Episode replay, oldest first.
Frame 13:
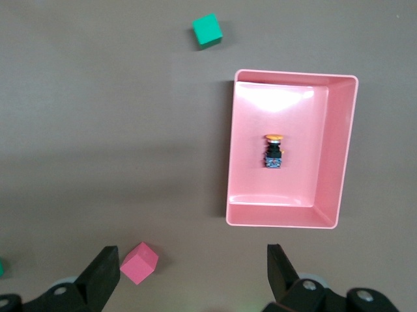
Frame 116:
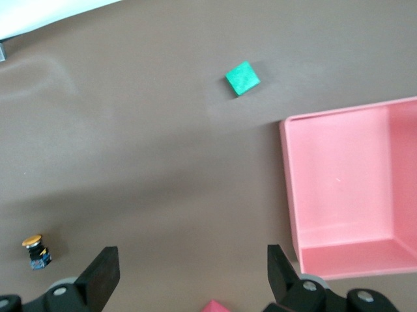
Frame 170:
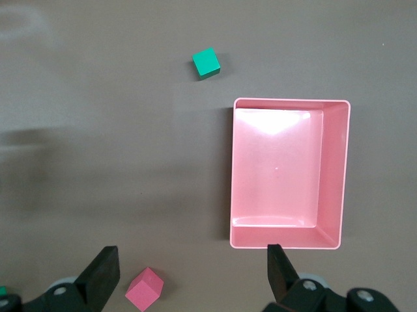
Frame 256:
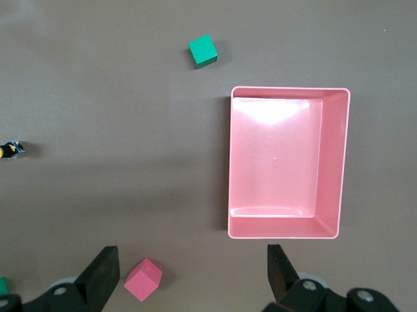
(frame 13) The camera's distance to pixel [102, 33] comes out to fifty-six centimetres.
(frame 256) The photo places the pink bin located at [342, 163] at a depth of fifty-three centimetres.
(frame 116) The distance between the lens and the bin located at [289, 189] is fifty centimetres.
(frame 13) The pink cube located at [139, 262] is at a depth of sixty centimetres.
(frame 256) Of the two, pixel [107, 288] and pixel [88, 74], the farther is pixel [88, 74].
